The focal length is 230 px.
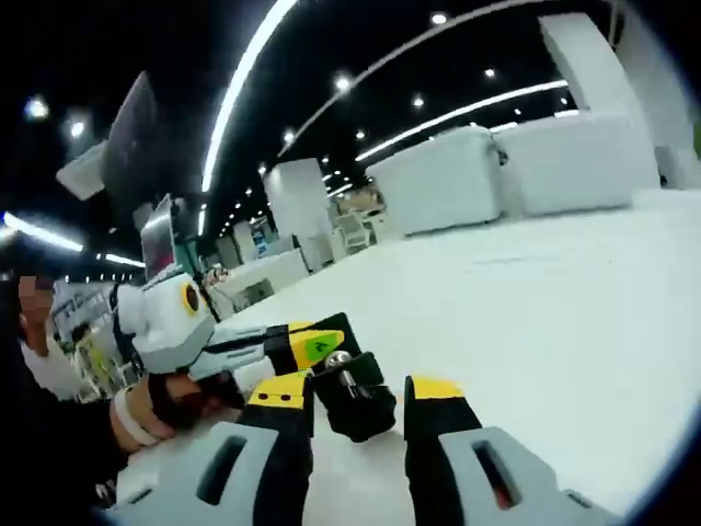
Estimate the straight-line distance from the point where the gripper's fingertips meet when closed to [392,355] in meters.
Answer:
0.07

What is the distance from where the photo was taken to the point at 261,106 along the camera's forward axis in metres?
2.47

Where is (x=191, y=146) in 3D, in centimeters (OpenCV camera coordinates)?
(-237.5, -164.8, 224.6)

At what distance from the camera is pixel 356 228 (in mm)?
3264

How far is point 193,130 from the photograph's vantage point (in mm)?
1994

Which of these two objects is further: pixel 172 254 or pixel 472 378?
pixel 172 254

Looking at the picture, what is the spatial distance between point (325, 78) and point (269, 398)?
3.47m

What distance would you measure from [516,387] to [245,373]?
17.8 centimetres

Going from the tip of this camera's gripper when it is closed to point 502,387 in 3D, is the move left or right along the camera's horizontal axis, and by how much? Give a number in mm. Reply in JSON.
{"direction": "right", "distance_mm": 76}

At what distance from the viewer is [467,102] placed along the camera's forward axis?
132.20 inches

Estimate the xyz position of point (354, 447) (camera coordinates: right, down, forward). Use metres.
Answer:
(-0.004, 0.109, 0.106)

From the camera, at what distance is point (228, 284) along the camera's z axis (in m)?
1.69

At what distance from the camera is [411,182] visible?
2.243ft

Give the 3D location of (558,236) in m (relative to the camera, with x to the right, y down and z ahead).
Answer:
(0.341, -0.049, 0.292)

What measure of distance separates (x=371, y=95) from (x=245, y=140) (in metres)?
2.25

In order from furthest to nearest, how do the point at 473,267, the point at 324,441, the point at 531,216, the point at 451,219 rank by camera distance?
1. the point at 451,219
2. the point at 531,216
3. the point at 473,267
4. the point at 324,441

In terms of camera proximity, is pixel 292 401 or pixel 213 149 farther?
pixel 213 149

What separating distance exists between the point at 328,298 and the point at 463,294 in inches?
9.44

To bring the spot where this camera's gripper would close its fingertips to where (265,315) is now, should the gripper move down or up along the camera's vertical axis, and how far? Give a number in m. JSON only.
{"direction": "down", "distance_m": 0.047}

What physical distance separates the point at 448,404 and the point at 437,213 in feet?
2.23

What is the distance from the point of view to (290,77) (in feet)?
6.90

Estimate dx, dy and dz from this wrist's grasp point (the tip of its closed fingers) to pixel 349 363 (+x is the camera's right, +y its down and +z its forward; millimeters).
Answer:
(-19, 8, 12)

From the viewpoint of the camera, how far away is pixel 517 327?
155mm

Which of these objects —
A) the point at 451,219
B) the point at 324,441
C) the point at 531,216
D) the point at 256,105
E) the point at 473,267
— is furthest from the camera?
the point at 256,105

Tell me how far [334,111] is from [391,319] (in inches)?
164.11

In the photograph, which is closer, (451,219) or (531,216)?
(531,216)

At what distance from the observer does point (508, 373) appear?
11.7 centimetres
